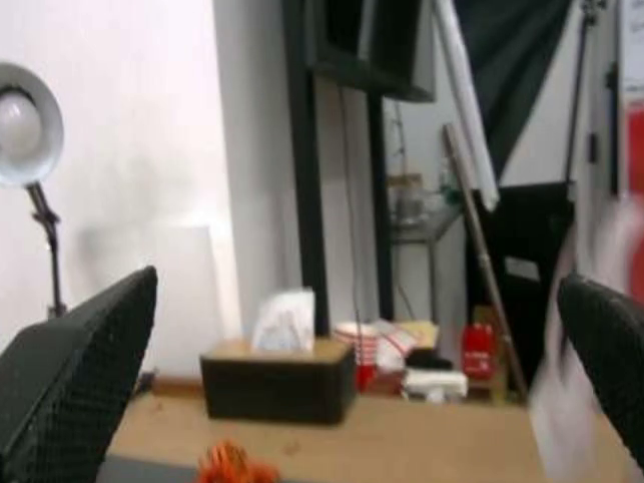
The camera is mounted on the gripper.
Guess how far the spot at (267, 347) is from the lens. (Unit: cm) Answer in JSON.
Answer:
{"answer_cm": 77.5}
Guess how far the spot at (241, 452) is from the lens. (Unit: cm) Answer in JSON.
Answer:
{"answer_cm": 61.6}
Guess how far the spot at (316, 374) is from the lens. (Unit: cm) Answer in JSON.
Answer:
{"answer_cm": 70.0}
